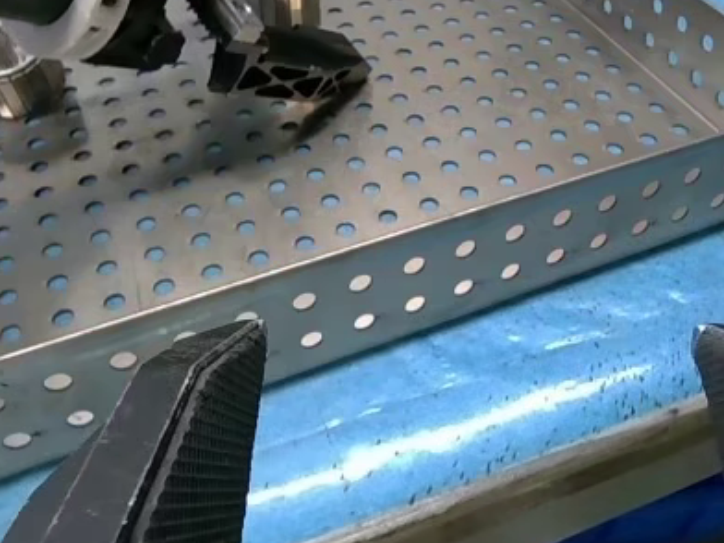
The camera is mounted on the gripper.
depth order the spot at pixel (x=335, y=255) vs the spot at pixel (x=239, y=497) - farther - the spot at pixel (x=335, y=255)
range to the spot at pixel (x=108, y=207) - 9.5 in
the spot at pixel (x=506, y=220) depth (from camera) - 7.4 in
